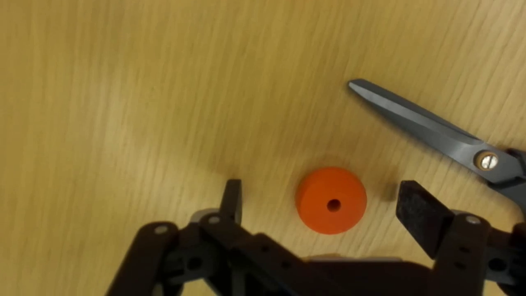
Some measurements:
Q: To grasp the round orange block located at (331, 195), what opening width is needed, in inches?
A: About 1.4 in
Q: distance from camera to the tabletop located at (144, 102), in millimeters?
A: About 145 mm
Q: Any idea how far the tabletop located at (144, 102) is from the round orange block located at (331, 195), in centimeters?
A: About 10.3 cm
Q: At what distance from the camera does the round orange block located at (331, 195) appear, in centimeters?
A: About 15.3 cm
